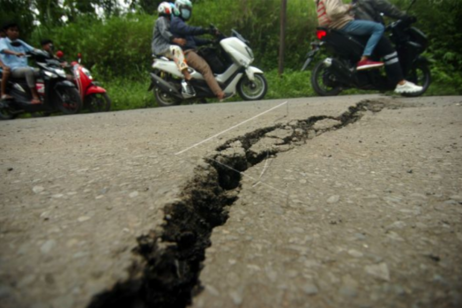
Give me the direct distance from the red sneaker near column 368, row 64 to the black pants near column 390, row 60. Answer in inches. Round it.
11 inches
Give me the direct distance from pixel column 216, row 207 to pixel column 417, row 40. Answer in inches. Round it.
181 inches
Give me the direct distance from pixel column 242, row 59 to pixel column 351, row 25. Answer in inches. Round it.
67 inches
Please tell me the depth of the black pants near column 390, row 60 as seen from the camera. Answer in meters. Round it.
4.82 meters
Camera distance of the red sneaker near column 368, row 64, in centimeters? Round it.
493 centimeters
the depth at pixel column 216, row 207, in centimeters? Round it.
193 centimeters
